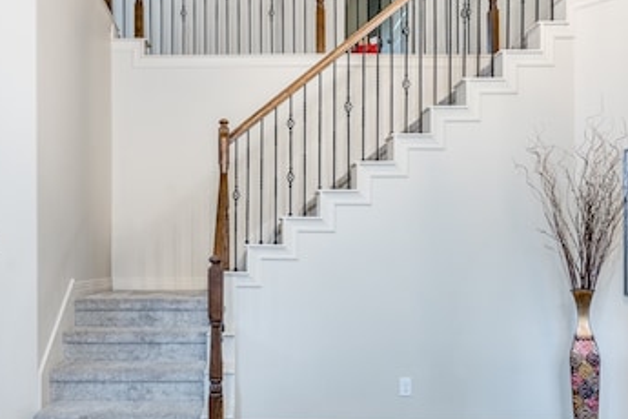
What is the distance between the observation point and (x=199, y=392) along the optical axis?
9.35 feet

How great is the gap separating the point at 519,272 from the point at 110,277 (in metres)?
3.32

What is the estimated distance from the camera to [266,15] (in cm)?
594

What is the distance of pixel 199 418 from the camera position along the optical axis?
8.43 feet

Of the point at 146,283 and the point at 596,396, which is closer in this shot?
the point at 596,396

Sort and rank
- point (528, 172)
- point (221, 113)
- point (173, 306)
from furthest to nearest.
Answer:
1. point (221, 113)
2. point (528, 172)
3. point (173, 306)

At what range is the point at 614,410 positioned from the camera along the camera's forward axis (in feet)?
12.0

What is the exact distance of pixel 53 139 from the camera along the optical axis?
291 cm

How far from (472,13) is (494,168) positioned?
2.88 meters

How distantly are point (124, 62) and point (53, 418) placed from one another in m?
3.23

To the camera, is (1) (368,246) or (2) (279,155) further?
(2) (279,155)

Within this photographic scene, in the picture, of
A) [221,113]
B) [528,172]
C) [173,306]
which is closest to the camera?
[173,306]

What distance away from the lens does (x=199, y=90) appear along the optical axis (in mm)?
4629

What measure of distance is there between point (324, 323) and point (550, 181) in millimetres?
1843

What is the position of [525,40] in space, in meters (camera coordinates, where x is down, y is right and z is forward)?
(-1.23, 1.52, 4.31)

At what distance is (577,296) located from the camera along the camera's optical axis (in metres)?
3.45

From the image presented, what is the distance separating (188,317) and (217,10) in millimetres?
3747

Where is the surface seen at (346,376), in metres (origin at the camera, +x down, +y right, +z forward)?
(1.18, 0.22, 3.48)

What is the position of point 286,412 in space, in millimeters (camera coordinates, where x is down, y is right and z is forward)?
(1430, -197, 3366)

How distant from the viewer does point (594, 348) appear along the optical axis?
11.1 feet

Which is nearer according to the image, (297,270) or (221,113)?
(297,270)

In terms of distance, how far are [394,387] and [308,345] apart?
0.67m

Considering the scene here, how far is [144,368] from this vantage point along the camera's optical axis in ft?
9.31
